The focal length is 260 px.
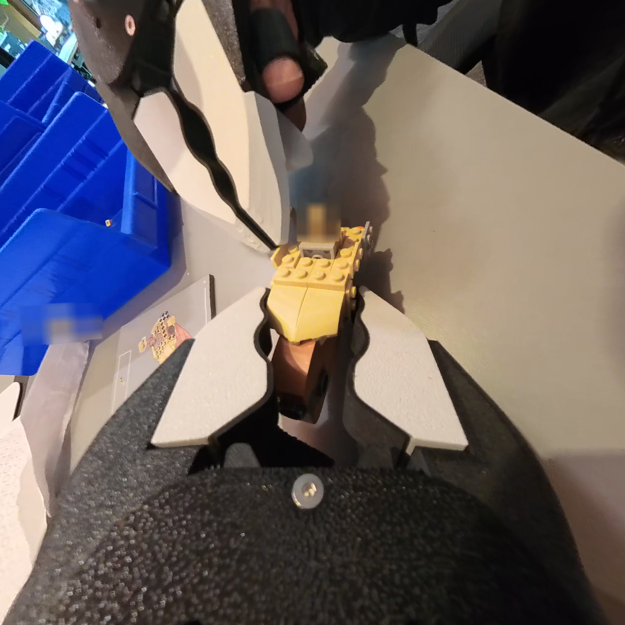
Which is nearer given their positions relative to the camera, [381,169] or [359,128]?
[381,169]

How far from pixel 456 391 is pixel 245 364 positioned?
0.062m

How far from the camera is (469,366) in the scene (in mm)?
120

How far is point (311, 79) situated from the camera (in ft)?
0.415

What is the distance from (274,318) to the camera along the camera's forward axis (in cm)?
11.0

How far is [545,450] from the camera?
0.327ft

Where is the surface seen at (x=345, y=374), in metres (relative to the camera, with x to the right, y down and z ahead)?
(0.019, 0.035, 0.147)

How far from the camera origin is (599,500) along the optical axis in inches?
3.52

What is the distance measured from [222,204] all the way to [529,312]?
0.145 metres

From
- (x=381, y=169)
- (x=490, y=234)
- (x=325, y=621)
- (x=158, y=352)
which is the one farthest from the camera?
(x=158, y=352)

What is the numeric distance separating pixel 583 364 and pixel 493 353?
0.029 metres

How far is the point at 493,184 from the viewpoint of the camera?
0.143m

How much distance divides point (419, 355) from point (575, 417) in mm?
70

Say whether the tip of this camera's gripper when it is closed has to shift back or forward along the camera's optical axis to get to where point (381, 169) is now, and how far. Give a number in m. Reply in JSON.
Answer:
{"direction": "forward", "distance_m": 0.040}

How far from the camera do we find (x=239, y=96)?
0.098 meters

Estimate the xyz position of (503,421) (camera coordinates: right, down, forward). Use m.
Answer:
(0.048, 0.027, 0.066)

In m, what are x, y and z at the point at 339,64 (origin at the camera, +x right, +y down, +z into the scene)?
(0.026, -0.235, 0.249)

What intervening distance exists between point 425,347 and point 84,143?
1.443 ft

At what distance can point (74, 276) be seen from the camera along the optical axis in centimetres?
23.6

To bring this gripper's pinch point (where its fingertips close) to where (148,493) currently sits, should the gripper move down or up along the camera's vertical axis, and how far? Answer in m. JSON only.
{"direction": "down", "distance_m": 0.047}

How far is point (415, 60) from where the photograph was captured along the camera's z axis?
0.666 ft

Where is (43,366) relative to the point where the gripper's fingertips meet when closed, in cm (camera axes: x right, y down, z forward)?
(-26.1, 6.3, 11.1)

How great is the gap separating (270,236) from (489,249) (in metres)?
0.109

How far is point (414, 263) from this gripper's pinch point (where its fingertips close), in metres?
0.062

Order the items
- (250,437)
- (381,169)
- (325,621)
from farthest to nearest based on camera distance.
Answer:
(381,169)
(250,437)
(325,621)

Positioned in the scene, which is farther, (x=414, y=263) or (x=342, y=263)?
(x=414, y=263)

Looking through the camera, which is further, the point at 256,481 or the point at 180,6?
the point at 180,6
